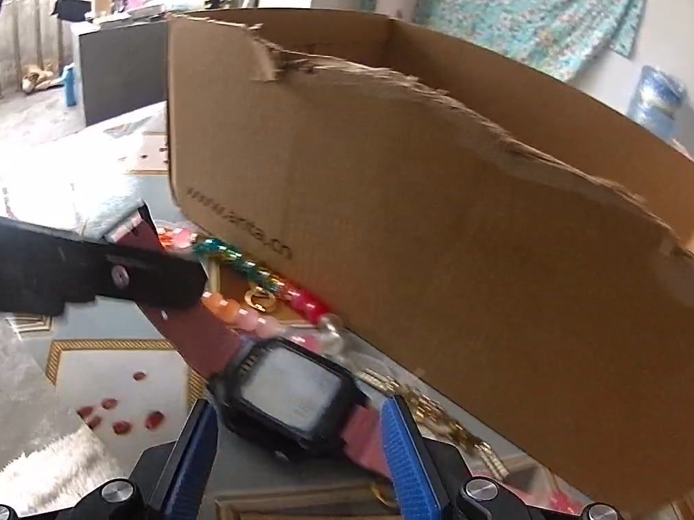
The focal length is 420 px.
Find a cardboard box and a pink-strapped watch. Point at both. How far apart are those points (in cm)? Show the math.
Cardboard box: at (502, 233), depth ≈ 11.7 cm
Pink-strapped watch: at (277, 394), depth ≈ 14.2 cm
Gap across the image ≈ 8.7 cm
Depth gap = 14.2 - 11.7 = 2.5 cm
Total distance = √(gap across the image² + depth gap²) = √(8.7² + 2.5²) = 9.1 cm
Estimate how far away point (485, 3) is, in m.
1.53
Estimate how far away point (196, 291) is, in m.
0.14
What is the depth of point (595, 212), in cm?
9.1
